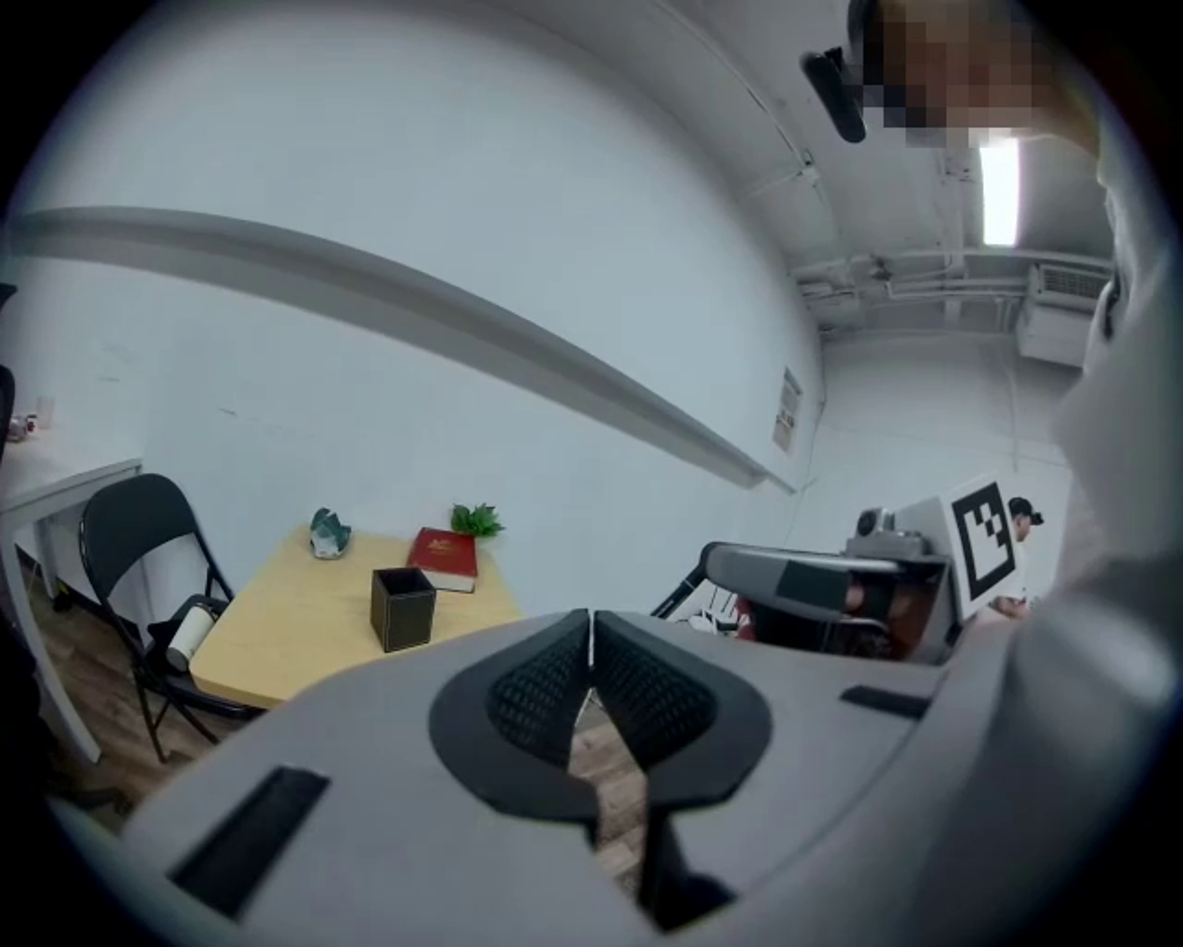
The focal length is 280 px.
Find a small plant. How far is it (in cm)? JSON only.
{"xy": [475, 522], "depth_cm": 89.5}
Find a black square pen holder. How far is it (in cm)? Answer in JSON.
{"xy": [400, 605], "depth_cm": 38.7}
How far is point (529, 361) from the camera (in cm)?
92.3
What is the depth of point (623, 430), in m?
1.197
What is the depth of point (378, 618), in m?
0.396
